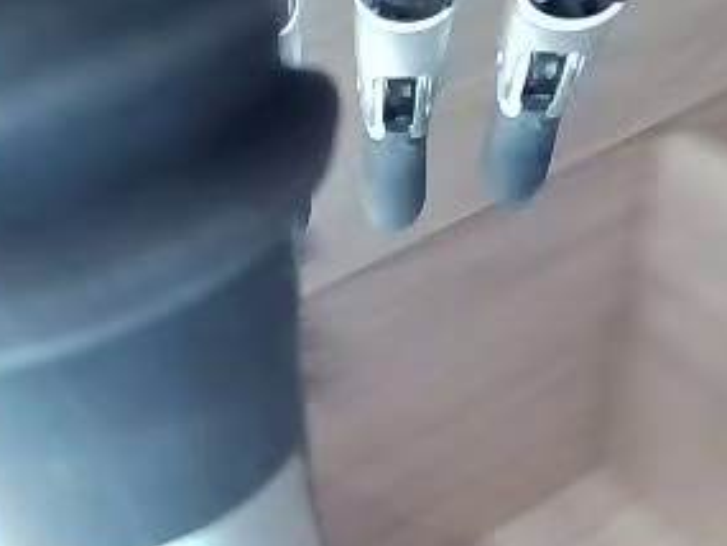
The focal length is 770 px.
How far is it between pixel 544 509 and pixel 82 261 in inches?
18.65

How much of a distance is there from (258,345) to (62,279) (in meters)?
0.015

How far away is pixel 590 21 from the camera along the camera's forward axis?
5.46 inches

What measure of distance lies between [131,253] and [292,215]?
0.040 ft

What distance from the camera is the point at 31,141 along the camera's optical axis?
0.139ft

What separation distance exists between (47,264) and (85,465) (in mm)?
16

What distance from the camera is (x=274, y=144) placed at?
0.171 ft

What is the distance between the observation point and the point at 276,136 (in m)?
0.052

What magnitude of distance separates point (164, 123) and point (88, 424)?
0.067 feet

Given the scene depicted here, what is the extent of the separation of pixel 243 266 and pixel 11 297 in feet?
0.048

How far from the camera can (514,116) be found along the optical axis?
6.96 inches

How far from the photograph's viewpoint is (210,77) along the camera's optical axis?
48 millimetres

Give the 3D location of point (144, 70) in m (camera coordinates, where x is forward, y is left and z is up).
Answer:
(0.044, 0.012, 0.011)

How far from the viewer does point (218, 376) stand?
0.053 meters

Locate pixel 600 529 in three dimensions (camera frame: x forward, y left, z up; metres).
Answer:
(0.464, -0.143, -0.155)

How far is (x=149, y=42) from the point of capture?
4.4 cm

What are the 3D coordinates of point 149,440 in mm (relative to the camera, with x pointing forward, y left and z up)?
(53, 15, -12)

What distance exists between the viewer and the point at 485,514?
1.511ft
